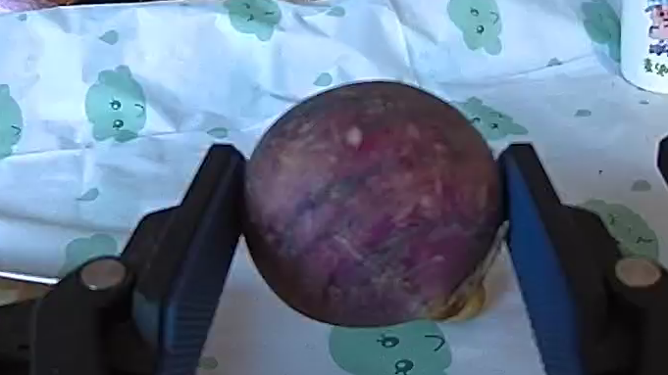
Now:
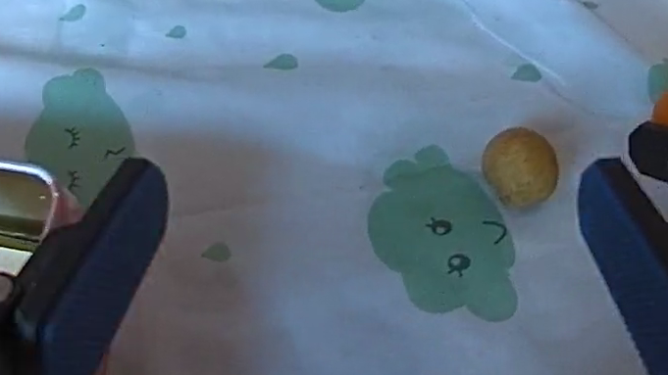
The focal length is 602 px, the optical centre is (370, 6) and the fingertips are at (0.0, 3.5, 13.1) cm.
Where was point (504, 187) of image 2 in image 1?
[442, 309]
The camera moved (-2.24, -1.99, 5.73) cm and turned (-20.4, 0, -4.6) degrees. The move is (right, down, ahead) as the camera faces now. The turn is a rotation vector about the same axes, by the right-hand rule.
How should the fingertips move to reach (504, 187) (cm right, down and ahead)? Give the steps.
Match in image 1: (442, 309)
Lens distortion: too large to triangulate
Estimated depth ≈ 18.0 cm
Right of the camera ≈ 4.2 cm
Down from the camera ≈ 5.7 cm
From the fingertips = (right, down, depth) − fingertips = (4.2, 5.7, 18.0) − (0.0, 3.5, 13.1) = (4.2, 2.2, 4.9) cm
Is that point where the fingertips would close? no
